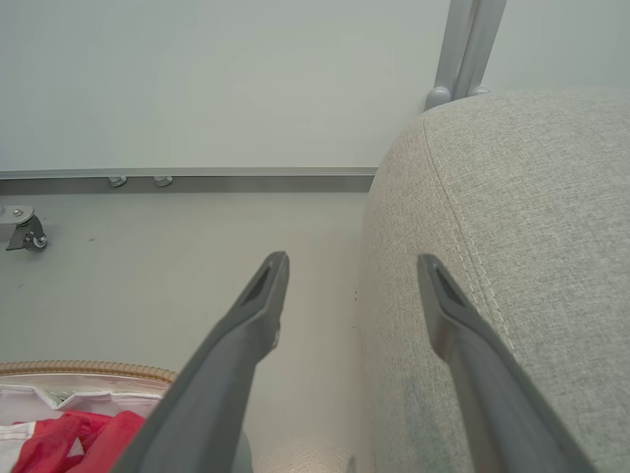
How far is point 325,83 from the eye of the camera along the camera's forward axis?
515 millimetres

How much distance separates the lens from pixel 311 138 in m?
0.588

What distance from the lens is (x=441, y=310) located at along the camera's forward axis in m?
0.080

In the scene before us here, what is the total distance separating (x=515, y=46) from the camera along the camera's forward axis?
17.98 inches

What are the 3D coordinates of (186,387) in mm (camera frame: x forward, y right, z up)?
(64, -25, -30)

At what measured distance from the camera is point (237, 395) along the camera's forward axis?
0.071m

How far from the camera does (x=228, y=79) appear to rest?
0.518m

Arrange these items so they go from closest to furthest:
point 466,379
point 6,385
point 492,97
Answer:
point 466,379, point 492,97, point 6,385

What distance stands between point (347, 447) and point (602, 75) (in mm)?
677

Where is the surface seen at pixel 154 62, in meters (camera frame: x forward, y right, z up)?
(0.503, -0.246, 0.268)

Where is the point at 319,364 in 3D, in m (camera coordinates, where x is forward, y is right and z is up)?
(0.455, 0.007, -0.181)

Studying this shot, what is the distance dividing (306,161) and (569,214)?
513 mm

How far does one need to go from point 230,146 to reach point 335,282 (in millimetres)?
318

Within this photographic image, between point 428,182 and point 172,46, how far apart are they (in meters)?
0.465

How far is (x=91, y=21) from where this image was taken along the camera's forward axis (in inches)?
18.26

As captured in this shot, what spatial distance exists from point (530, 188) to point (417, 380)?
124 millimetres

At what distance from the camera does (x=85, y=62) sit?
1.663 feet

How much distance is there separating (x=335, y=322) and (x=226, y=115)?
394mm

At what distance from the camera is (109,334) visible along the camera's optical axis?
50.8 cm

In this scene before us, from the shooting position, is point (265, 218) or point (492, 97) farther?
point (265, 218)

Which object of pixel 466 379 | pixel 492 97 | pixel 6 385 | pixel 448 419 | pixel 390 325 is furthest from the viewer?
pixel 6 385

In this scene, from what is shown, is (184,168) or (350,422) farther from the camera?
(184,168)

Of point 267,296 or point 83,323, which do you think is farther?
point 83,323
